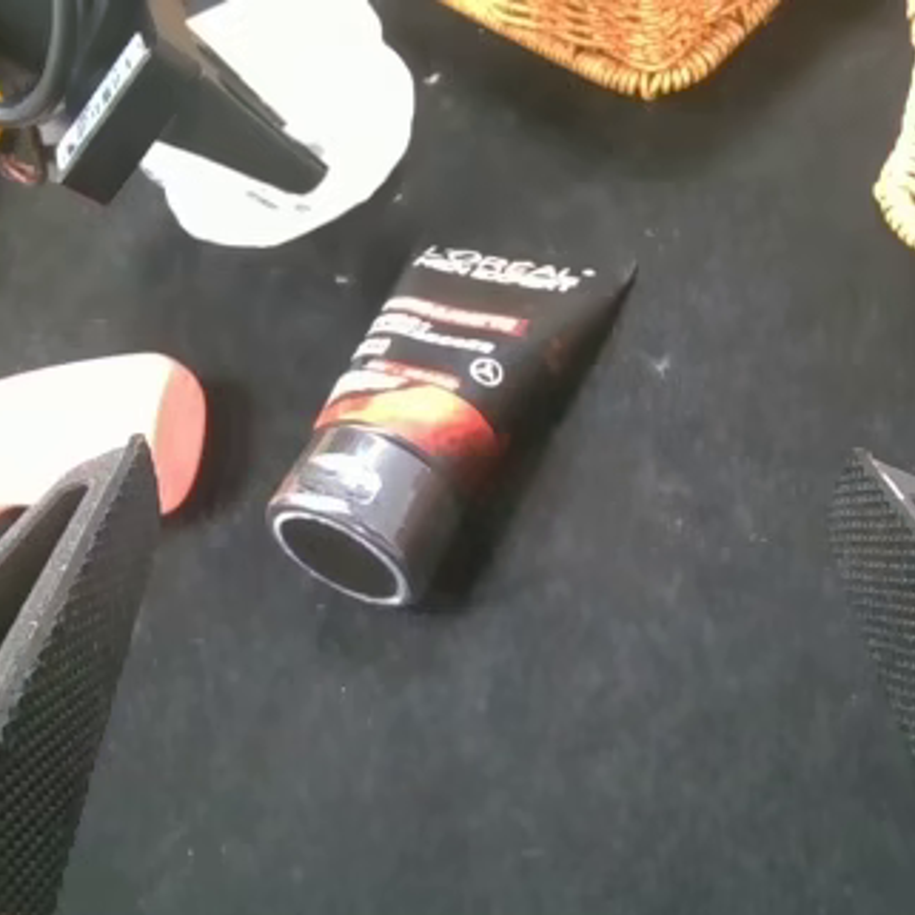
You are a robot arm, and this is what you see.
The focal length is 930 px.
Operator: From the camera, how far is the tube?
Robot: Maybe 26.1 centimetres.
Operator: Does the tube surpass 10 centimetres in width? (yes/no)
Robot: No
